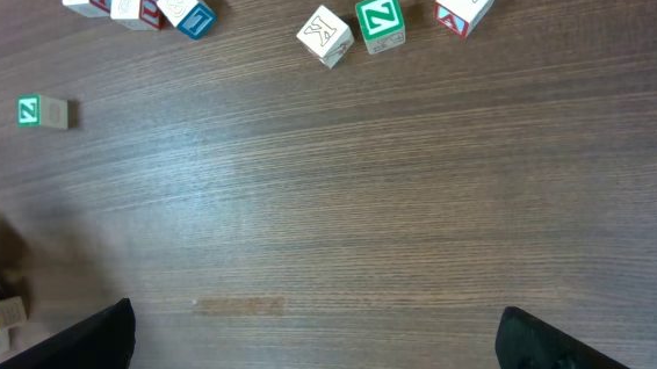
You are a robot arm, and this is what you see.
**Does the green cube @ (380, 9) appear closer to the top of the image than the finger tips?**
Yes.

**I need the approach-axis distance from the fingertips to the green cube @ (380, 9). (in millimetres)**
Approximately 227 mm.

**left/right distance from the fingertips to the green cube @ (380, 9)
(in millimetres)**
45 mm to the right.

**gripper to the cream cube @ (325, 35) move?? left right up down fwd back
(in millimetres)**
6 mm to the right, then 58 mm up, then 230 mm forward.

